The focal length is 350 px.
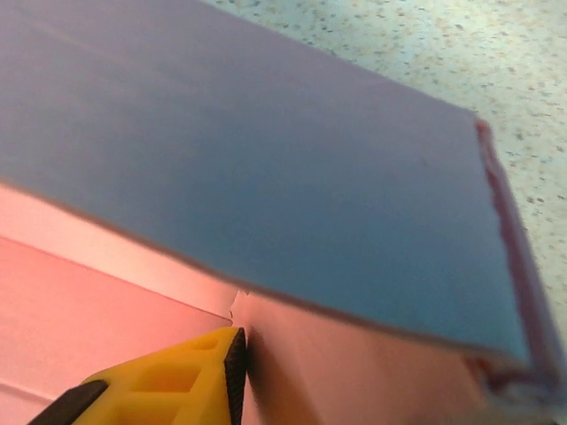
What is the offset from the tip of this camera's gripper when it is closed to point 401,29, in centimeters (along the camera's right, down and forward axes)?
(6.2, -13.6, 9.4)

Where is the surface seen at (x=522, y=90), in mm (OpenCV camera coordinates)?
(137, -73, 198)

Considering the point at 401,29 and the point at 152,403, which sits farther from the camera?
the point at 401,29

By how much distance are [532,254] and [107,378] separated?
195 mm

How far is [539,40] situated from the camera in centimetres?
21.1

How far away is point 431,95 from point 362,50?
0.043 metres

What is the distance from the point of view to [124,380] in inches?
2.48

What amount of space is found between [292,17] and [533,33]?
0.154m

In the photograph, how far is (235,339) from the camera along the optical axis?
3.16 inches

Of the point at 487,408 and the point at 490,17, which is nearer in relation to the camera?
the point at 487,408

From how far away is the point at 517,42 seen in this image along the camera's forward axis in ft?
0.676

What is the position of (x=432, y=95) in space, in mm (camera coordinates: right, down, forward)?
(78, -64, 182)

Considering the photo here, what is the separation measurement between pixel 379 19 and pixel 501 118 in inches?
3.40

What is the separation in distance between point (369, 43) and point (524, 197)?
11.6 centimetres

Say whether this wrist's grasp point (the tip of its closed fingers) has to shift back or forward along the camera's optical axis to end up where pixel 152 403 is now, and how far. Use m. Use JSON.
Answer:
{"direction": "back", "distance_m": 0.036}

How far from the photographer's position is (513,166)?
186mm

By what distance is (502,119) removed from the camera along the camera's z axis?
0.190 meters

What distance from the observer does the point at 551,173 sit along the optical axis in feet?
0.625

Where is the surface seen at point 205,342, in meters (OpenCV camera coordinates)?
(-0.018, 0.029, 0.080)

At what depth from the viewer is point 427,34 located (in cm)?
19.1

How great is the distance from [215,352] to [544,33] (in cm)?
26.5

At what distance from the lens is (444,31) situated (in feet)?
0.637

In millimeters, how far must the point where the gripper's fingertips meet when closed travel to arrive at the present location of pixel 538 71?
223

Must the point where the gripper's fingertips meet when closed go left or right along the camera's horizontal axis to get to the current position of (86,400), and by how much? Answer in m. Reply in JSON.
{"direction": "left", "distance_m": 0.034}

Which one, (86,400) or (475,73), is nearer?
(86,400)
